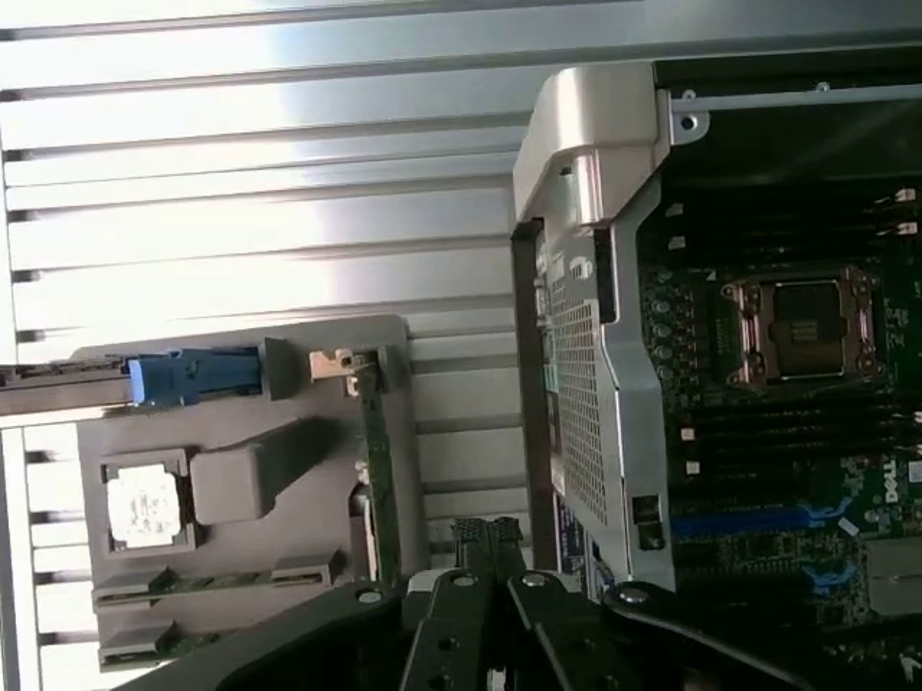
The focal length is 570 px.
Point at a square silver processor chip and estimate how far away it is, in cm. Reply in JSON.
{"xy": [146, 517], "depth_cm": 34.8}
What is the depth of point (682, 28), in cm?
36.9
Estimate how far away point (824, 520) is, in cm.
35.4
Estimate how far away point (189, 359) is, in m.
0.242
